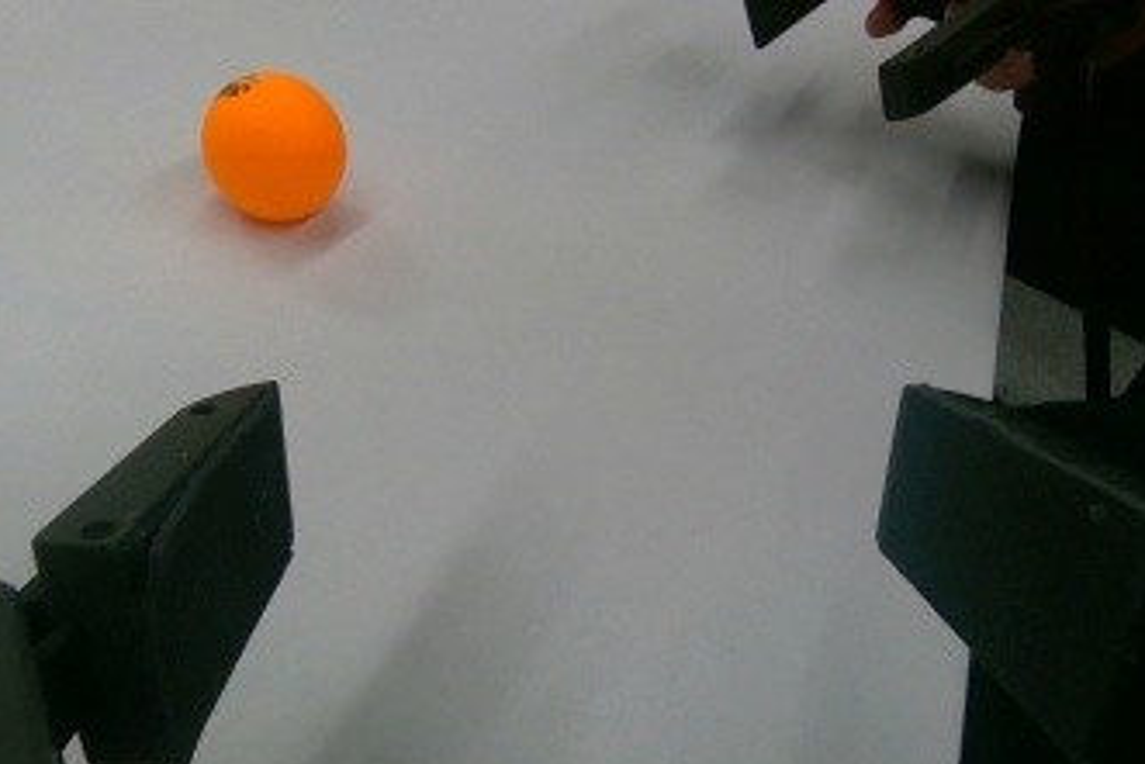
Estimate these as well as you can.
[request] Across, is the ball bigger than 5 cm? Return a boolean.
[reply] false
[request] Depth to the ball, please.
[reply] 20.0 cm
